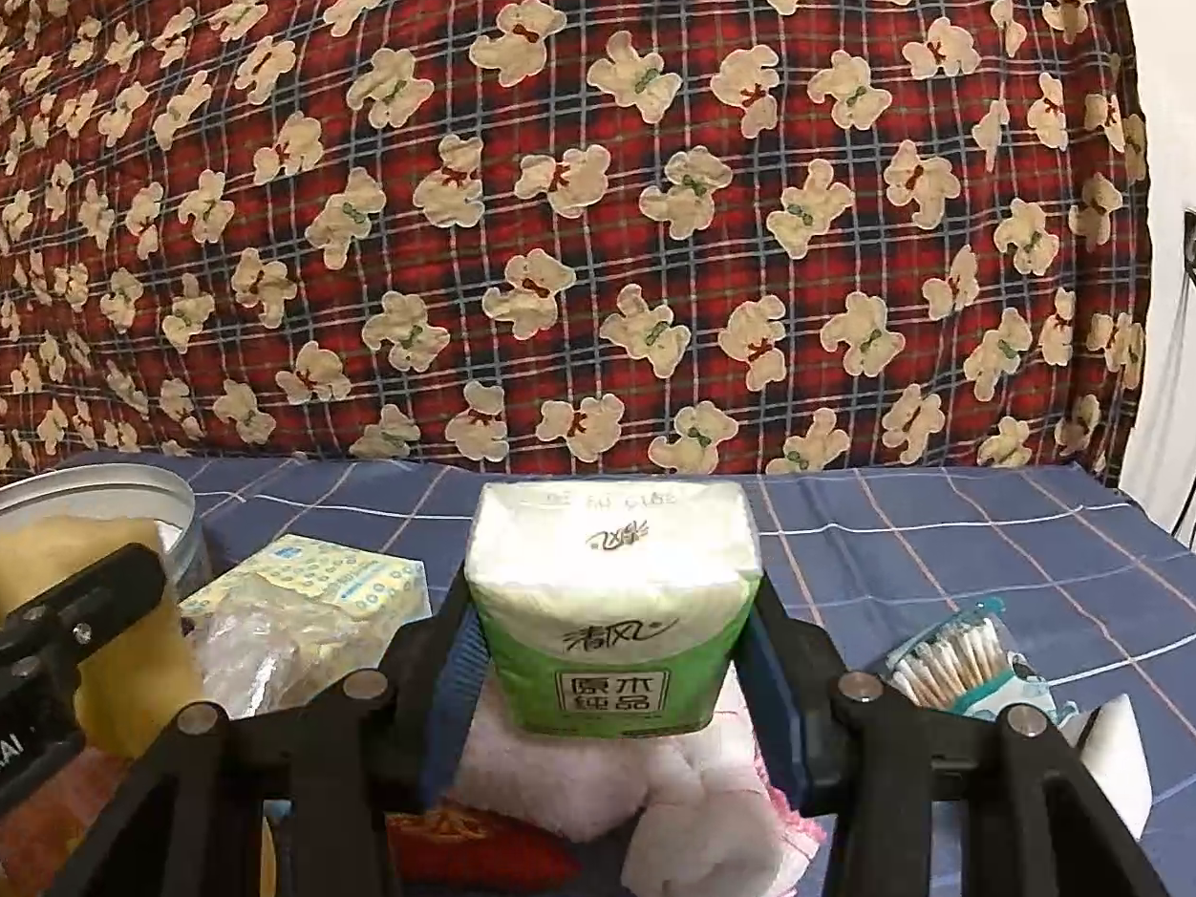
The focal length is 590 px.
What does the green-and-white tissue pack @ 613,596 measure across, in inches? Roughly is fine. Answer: 2
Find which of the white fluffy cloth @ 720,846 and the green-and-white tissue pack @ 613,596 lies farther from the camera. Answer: white fluffy cloth
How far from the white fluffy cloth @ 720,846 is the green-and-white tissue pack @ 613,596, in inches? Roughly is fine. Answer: 4
